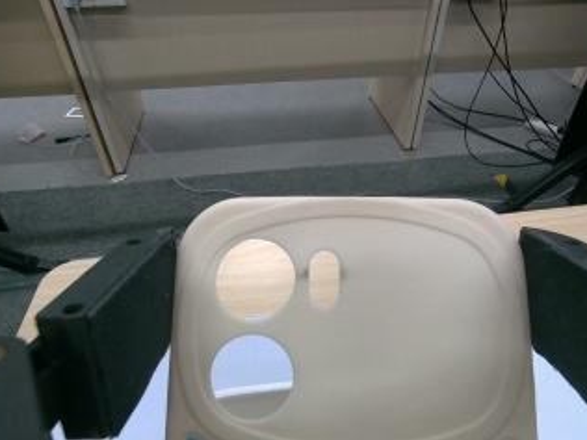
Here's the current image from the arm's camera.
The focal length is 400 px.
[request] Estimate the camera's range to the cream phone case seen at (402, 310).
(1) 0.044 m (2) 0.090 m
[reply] (2)
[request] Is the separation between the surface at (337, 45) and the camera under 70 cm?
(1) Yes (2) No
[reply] (2)
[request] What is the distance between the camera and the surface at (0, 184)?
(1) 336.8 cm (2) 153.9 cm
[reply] (2)
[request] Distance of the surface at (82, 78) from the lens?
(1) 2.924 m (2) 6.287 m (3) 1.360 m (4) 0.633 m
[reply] (3)
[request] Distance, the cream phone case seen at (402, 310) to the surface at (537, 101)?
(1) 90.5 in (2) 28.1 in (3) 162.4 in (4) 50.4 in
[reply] (1)
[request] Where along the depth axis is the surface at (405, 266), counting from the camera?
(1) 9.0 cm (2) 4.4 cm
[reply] (1)
